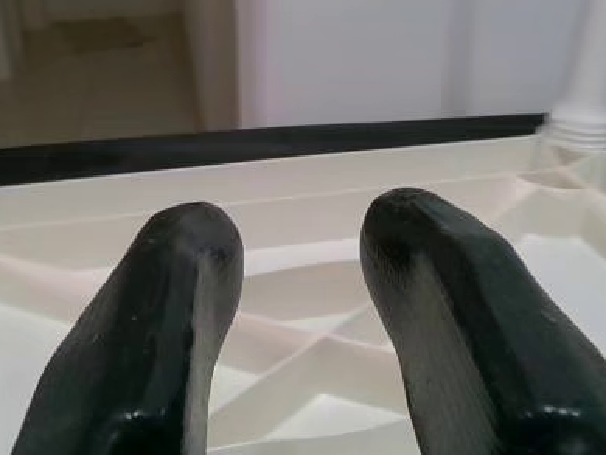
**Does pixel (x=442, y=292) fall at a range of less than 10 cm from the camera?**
yes

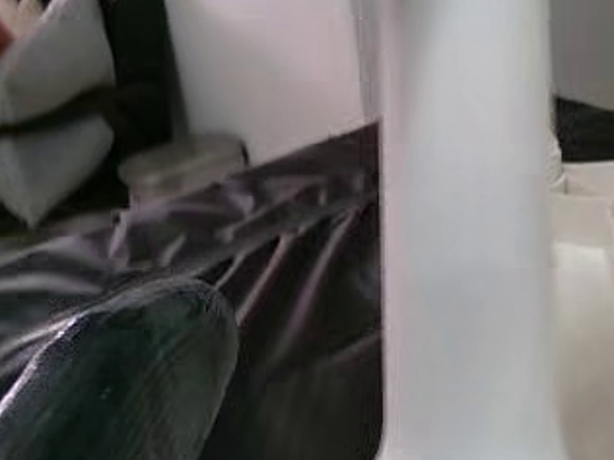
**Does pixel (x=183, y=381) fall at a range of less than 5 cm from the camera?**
no

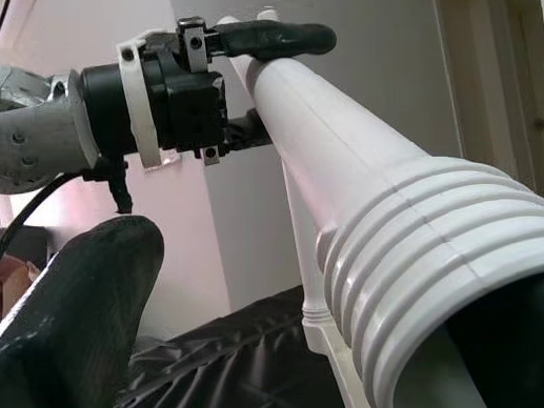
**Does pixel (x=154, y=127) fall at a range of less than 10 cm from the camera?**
no

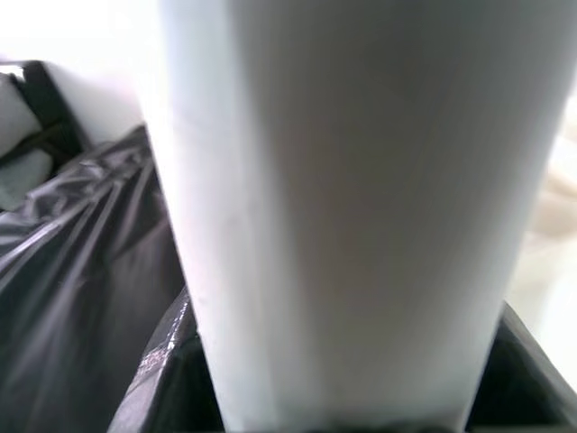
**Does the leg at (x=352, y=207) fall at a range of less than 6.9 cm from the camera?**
yes

